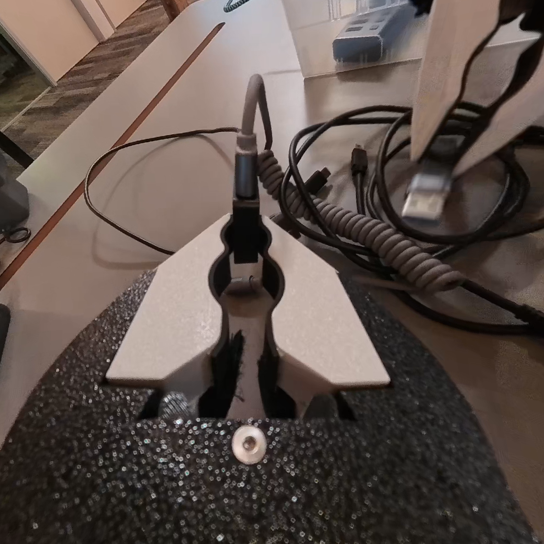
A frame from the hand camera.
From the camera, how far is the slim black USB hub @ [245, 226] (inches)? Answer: 4 inches or so.
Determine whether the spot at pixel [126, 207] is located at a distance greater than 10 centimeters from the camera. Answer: Yes.
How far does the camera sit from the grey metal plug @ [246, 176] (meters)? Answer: Estimated at 0.10 meters.
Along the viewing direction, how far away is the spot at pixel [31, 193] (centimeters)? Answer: About 35 centimeters from the camera.
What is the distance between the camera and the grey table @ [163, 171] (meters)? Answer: Looks like 0.29 meters.
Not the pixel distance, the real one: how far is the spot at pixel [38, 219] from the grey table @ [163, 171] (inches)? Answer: Somewhere around 7 inches.
